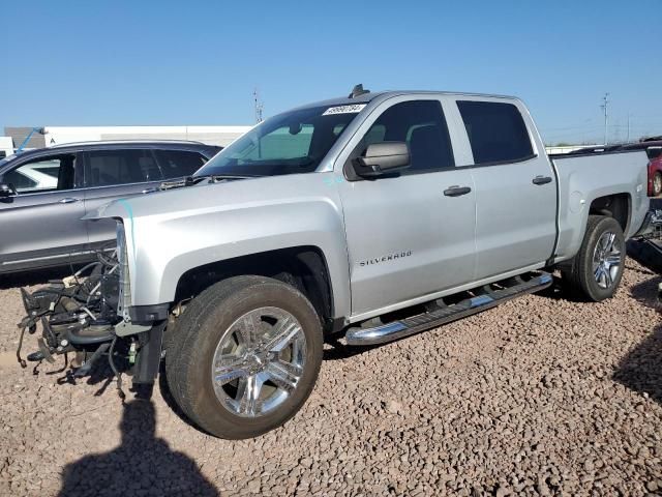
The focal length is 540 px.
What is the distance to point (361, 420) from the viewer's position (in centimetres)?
333

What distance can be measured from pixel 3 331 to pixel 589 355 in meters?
5.19

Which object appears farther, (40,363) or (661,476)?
(40,363)

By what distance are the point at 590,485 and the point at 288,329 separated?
5.73ft

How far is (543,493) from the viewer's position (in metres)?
2.55

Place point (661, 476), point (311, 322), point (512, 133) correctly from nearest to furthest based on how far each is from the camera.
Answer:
1. point (661, 476)
2. point (311, 322)
3. point (512, 133)

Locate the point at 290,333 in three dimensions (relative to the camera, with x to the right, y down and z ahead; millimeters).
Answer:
(-243, 507, 3219)

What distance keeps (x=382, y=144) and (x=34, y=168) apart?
562 cm

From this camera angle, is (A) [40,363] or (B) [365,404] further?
(A) [40,363]

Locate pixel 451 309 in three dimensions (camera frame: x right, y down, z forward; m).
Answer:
(0.91, 0.46, 4.09)

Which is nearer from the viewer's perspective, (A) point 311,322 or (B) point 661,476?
(B) point 661,476

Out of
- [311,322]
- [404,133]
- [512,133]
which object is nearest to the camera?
[311,322]

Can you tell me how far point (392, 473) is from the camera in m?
2.78

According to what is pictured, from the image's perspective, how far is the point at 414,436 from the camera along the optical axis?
3.12m

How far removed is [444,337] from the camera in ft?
15.2

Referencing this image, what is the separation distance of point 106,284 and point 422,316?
2.16m

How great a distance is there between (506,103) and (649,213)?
2.49 m

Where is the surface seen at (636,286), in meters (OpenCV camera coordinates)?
(3.40, 0.42, 6.02)

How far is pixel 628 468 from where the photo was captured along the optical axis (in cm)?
272

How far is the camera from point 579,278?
5207 millimetres

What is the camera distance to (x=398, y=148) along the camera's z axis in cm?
342

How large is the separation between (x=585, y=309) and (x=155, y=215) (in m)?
4.25

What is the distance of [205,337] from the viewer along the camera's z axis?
2881mm
